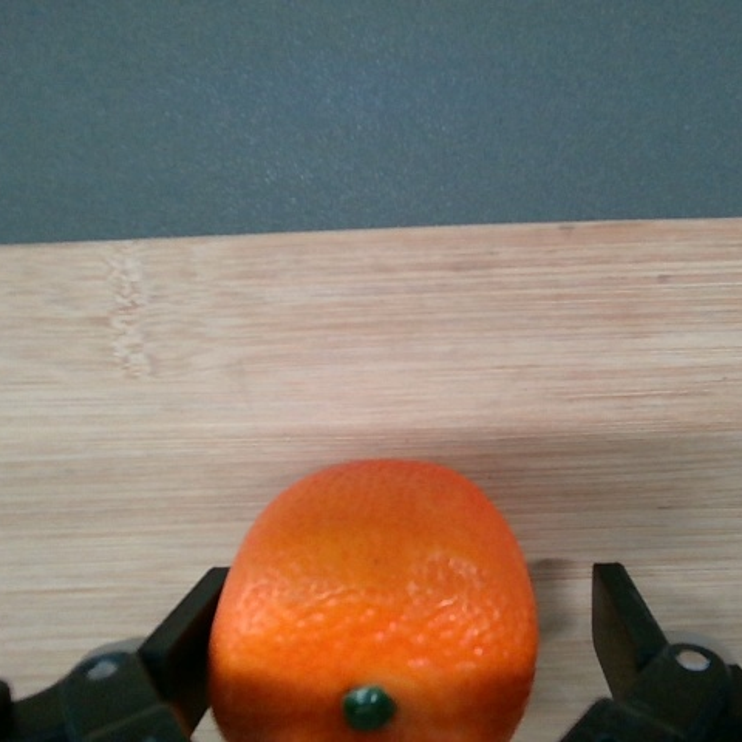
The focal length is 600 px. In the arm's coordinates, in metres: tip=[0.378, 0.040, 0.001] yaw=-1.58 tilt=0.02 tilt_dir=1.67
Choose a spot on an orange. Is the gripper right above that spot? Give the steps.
Orange: at (376, 614)
Going straight down, the gripper lands at: (419, 604)
Offset right in the picture ~ -0.001 m
Offset up in the picture ~ 0.028 m
Picture right, in the arm's axes = (cos(yaw), sin(yaw)) = (cos(-1.58), sin(-1.58)) = (-0.009, -1.000)
Picture up, in the arm's axes = (-sin(yaw), cos(yaw)) = (1.000, -0.009)
Move = offset right * picture right + offset up * picture up = -0.001 * (-0.009, -1.000) + 0.028 * (1.000, -0.009) = (0.028, 0.001) m
New position = tip + move = (0.378, 0.040) + (0.028, 0.001) = (0.406, 0.041) m
Distance to move = sqrt(0.028**2 + 0.001**2) = 0.028 m
Lined up (within 0.02 m)? 0.028 >= 0.02, so no
